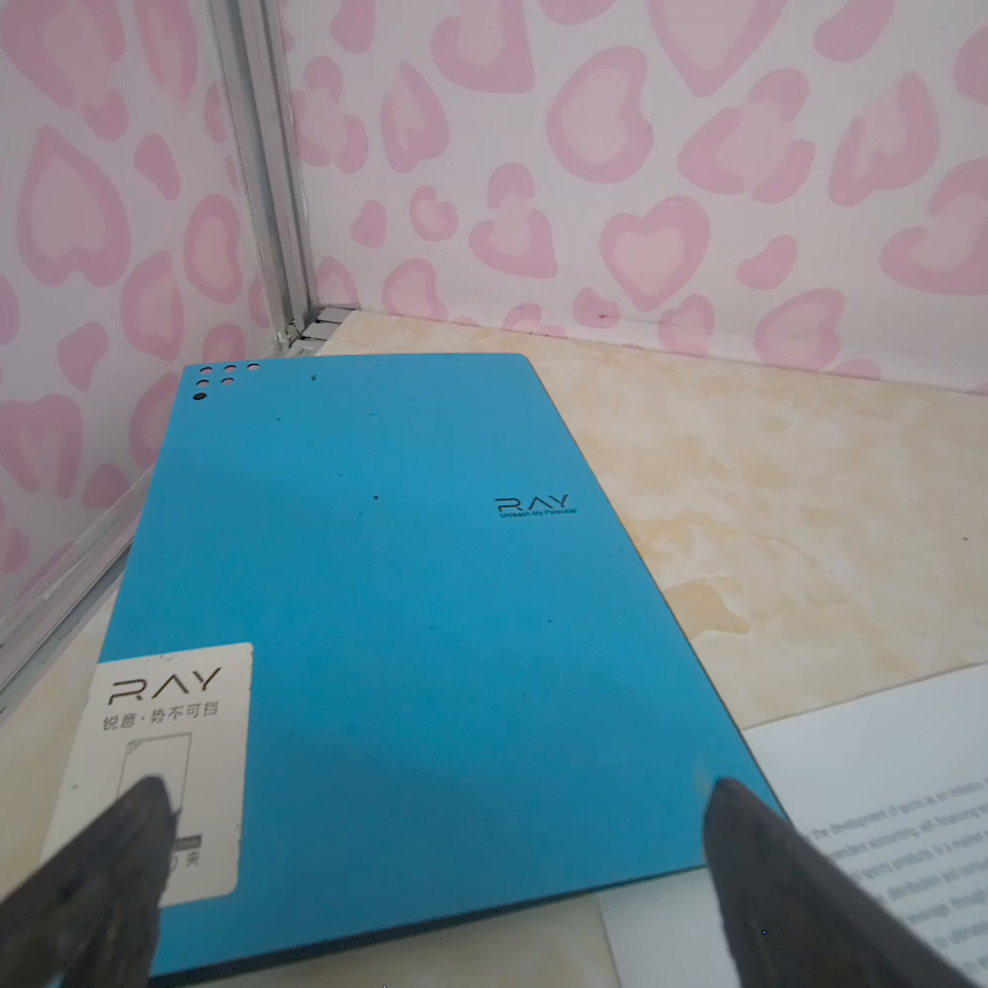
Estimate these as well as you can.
If this photo were printed on thin paper and held up to a light, would the folder at (390, 599) look to the left or right of the white label at (168, 743) when seen from the back?
a. left
b. right

a. left

Rotate this picture by 180°. Which side is the white label at (168, 743) on relative to the folder at (390, 599), right or left?
a. right
b. left

a. right

